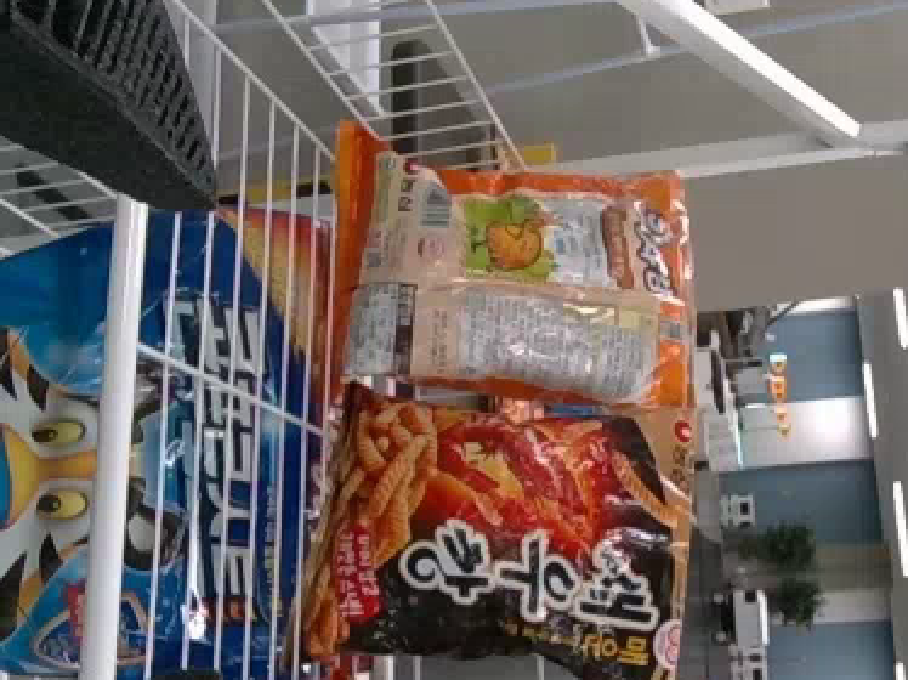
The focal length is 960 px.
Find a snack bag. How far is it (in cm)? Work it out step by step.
Location: (511, 285)
Edges: (343, 248), (690, 294)
Span in pixels = √((690 - 343)² + (294 - 248)²) = 350 px
Physical span ≈ 20.5 cm
Depth = focal length × physical span / span in pixels = 960 × 20.5 / 350 = 56.2 cm
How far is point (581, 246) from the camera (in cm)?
55.5
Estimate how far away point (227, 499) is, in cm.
51.7
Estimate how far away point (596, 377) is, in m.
0.548
